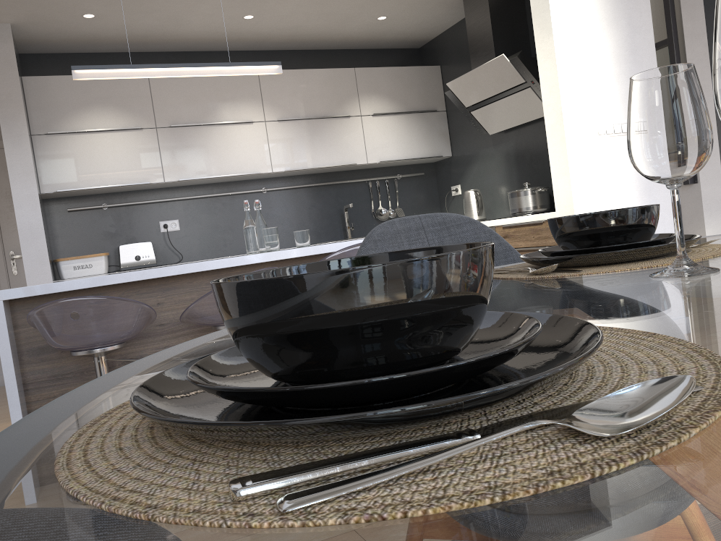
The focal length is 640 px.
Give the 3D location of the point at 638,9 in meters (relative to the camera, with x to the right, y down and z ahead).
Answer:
(1.62, -1.52, 3.74)

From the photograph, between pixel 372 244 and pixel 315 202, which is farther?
pixel 315 202

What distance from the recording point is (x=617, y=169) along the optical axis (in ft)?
12.1

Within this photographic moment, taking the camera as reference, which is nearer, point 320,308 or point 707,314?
point 320,308

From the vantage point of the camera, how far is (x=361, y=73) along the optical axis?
532 centimetres

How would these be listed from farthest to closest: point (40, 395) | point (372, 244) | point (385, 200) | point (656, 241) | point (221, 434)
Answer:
1. point (385, 200)
2. point (40, 395)
3. point (372, 244)
4. point (656, 241)
5. point (221, 434)

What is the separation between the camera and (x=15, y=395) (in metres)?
2.45

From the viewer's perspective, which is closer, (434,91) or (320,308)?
(320,308)

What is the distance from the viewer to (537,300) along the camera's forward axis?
653 millimetres

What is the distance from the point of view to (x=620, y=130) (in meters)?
3.67

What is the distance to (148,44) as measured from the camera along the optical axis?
15.7 feet

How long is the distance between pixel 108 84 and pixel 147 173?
26.3 inches

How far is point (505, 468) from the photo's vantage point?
0.74ft

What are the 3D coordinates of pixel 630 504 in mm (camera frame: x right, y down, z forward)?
(80, 69, 190)

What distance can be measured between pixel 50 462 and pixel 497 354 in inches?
8.8

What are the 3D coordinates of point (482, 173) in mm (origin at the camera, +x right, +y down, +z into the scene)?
(1006, -801, 5287)

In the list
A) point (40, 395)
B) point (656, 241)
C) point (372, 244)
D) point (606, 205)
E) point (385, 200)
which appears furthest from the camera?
point (385, 200)

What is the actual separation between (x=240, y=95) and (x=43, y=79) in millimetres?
1361

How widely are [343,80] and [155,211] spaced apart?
1845mm

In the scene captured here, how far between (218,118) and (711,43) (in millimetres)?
4656

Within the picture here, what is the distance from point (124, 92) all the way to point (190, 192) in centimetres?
89

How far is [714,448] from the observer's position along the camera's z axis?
0.73 ft

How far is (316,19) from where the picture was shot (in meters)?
4.76
